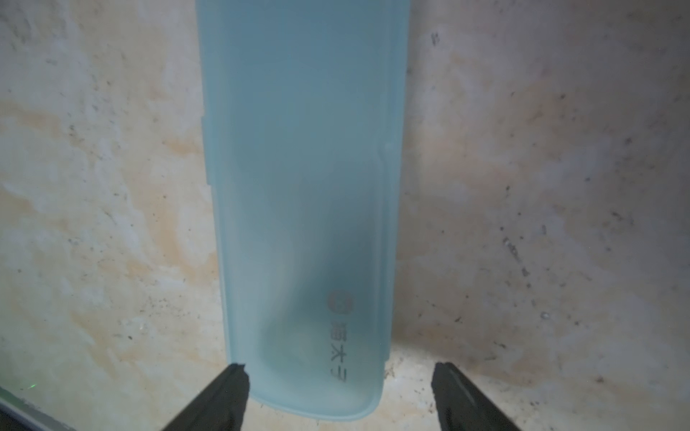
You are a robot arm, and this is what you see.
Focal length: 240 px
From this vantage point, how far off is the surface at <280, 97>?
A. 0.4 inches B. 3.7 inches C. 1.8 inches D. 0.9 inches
B

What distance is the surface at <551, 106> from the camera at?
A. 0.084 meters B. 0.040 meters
A

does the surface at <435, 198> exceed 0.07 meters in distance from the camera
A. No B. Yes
B

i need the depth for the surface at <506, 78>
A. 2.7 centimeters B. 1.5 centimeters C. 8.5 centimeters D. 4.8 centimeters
C

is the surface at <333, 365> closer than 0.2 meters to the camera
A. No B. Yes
B

